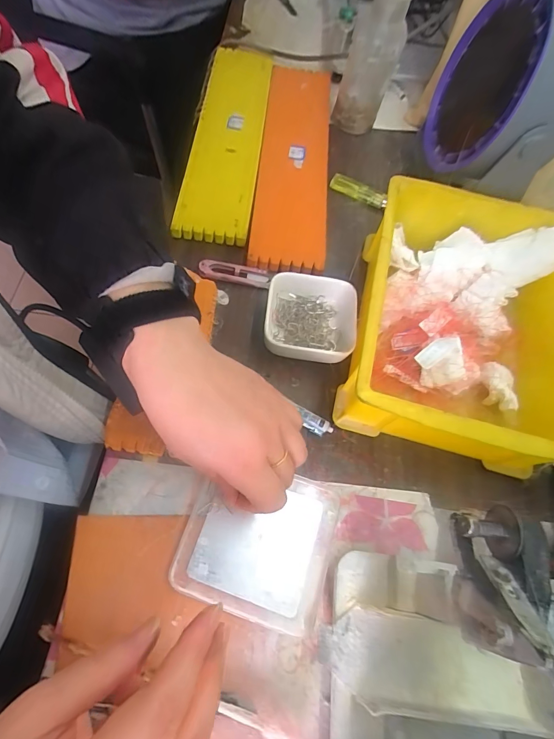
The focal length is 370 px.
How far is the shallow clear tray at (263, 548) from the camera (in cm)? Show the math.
Opposite edges: (187, 519), (325, 568)
Physical size ≈ 11.2 cm
Apparent size = √((325 - 187)² + (568 - 519)²) = 146 px
Distance = focal length × physical size / apparent size = 370 × 11.2 / 146 = 28.4 cm
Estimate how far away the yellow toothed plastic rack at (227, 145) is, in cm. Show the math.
Opposite edges: (237, 47), (206, 242)
Physical size ≈ 24.8 cm
Apparent size = √((237 - 206)² + (242 - 47)²) = 197 px
Distance = focal length × physical size / apparent size = 370 × 24.8 / 197 = 46.6 cm
